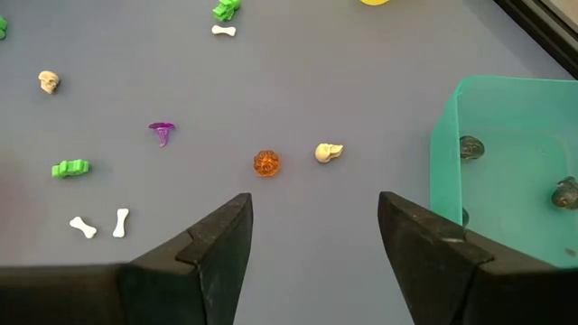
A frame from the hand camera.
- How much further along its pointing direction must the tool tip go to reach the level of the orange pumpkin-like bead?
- approx. 145mm
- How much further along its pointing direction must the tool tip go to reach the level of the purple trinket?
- approx. 179mm
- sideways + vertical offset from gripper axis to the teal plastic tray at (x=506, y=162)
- right by 174mm; down by 32mm
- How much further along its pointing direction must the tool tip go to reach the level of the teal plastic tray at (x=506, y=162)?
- approx. 135mm
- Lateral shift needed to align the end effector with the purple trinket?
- left by 132mm
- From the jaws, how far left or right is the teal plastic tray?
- right by 174mm
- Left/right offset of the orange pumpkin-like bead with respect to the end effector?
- left by 30mm
